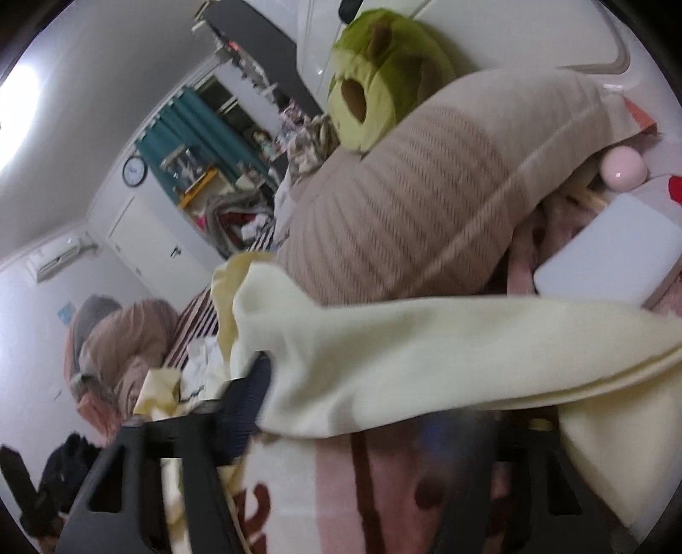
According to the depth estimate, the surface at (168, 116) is 2.11 metres from the camera.
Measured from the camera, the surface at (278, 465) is 0.17 metres away.
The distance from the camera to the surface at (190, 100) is 2.07 metres.
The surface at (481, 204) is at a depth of 0.14 metres.
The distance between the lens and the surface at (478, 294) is 0.16 metres.
